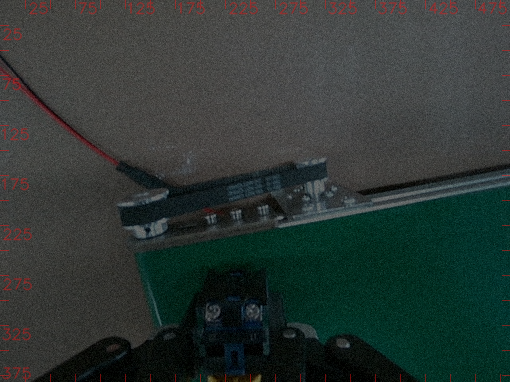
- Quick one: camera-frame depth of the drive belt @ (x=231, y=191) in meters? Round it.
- Around 0.17 m
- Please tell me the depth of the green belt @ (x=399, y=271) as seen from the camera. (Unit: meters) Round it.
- Around 0.18 m
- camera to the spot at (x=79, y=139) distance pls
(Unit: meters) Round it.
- Around 0.21 m
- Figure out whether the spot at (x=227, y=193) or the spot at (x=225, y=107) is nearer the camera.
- The spot at (x=227, y=193)
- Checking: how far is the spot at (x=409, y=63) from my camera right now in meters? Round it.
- Around 0.22 m
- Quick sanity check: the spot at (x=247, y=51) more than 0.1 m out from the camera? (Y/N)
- Y
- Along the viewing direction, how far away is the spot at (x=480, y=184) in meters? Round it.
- Around 0.18 m
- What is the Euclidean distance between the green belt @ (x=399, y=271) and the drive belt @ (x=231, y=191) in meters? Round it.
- Around 0.11 m
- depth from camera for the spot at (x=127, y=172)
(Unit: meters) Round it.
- Around 0.21 m
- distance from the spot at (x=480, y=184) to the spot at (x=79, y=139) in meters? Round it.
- Around 0.26 m
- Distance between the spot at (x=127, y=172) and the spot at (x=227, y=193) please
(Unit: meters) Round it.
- Around 0.09 m
